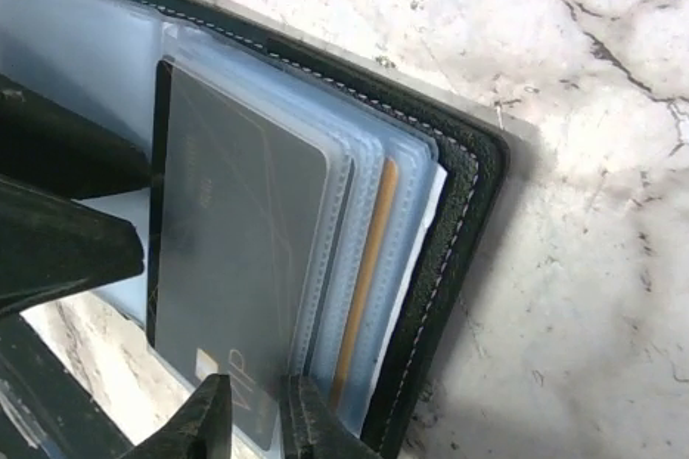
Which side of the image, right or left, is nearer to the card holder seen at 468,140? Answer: right
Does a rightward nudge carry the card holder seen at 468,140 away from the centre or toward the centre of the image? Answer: away from the centre
